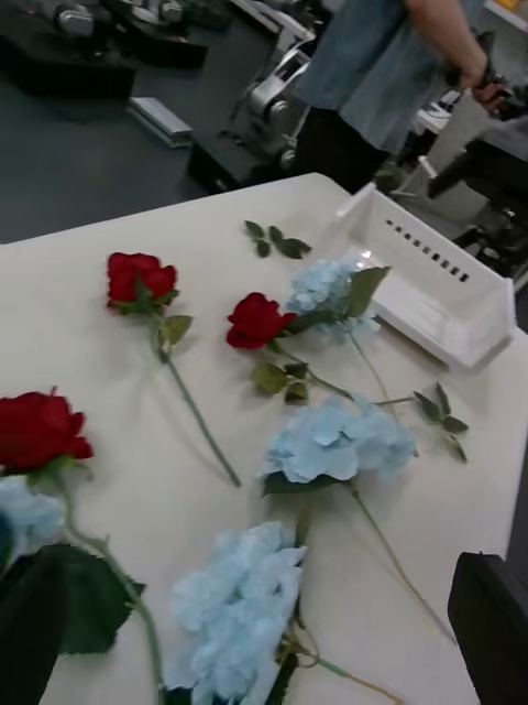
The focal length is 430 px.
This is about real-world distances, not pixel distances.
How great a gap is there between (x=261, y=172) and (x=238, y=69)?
2.439 m

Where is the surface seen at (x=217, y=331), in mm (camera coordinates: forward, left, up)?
(599, 62, 30)

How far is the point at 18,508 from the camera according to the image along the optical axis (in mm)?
309

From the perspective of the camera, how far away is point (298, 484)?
0.425 metres

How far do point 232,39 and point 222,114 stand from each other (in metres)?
2.304

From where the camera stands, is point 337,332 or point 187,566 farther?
point 337,332

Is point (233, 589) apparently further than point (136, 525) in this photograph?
No

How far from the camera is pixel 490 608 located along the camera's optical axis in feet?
0.282

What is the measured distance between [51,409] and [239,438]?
0.691 ft

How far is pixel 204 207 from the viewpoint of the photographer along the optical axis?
31.34 inches

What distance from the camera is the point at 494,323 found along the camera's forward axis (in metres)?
0.811

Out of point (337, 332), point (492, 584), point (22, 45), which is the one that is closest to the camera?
point (492, 584)

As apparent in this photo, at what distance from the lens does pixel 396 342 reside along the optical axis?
2.538 feet

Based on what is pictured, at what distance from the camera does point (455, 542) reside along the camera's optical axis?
533 mm

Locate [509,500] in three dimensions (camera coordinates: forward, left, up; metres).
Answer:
(0.627, -0.364, -0.217)

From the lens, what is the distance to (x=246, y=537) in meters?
0.365

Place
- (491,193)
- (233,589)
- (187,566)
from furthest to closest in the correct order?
(491,193) → (187,566) → (233,589)

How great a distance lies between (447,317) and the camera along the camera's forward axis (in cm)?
90.5

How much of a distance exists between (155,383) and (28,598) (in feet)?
1.385

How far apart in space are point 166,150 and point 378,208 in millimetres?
1975

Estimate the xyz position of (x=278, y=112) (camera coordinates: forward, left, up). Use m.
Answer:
(2.032, -0.081, 1.139)

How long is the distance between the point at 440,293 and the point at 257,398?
1.934 feet

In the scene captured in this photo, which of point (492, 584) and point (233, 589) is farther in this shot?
point (233, 589)
